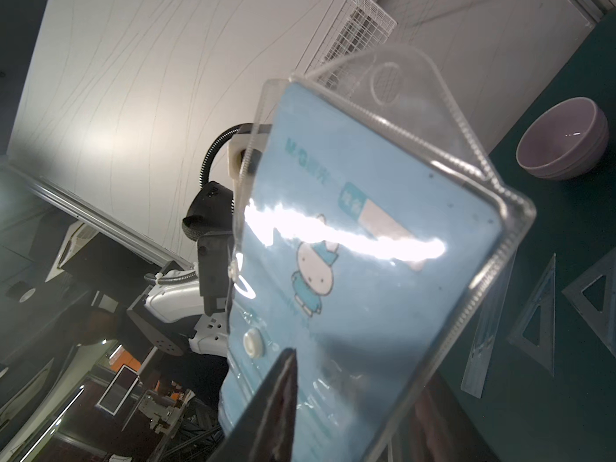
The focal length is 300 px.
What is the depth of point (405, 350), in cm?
8.2
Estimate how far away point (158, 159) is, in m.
0.710
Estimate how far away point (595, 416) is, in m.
0.262
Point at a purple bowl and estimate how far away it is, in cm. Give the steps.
Location: (555, 142)
Opposite edges: (542, 114), (587, 171)
Size in pixels = sqrt((587 - 542)**2 + (171 - 114)**2) = 73 px
Real size ~ 10.1 cm
Distance = focal length * real size / size in pixels = 300 * 10.1 / 73 = 41.5 cm
